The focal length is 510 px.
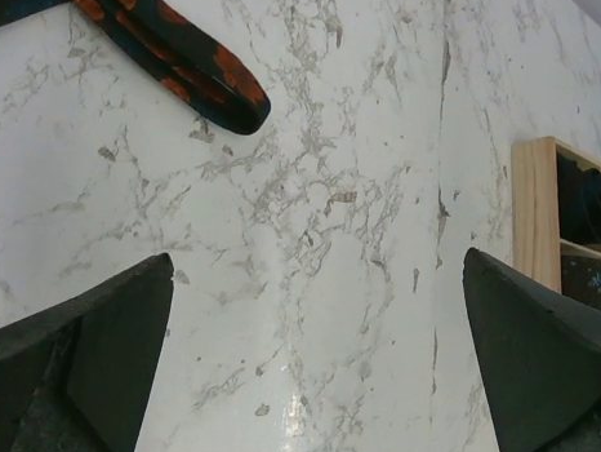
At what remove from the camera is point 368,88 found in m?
0.431

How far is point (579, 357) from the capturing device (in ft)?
0.267

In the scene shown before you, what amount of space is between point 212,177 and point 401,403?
23.8 centimetres

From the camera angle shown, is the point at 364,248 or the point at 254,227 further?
the point at 364,248

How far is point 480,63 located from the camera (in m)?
0.539

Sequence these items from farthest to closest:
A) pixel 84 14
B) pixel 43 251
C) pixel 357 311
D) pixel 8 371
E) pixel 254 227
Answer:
1. pixel 357 311
2. pixel 254 227
3. pixel 84 14
4. pixel 43 251
5. pixel 8 371

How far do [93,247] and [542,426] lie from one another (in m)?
0.252

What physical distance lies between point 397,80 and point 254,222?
206mm

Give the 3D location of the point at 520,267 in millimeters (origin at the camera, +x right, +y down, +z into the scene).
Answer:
(231, 44, 524)

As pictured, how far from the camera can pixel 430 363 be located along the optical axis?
439 millimetres

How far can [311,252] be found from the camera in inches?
14.80

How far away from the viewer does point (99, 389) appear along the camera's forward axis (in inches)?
4.08

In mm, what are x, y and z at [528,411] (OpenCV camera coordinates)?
(46, 38, 102)

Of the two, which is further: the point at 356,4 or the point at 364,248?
the point at 356,4

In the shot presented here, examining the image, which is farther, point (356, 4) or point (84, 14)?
point (356, 4)

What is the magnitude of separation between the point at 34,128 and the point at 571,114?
2.116ft

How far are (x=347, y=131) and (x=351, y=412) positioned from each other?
218 mm

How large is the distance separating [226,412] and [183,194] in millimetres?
139

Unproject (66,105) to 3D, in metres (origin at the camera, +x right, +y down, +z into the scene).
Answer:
(-0.132, -0.068, 0.286)

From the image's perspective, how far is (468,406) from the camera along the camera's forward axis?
1.518ft

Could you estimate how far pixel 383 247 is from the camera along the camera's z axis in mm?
421

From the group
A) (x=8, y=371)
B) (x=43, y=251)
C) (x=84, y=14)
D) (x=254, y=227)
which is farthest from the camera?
(x=254, y=227)

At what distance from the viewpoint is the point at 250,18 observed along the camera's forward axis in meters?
0.366
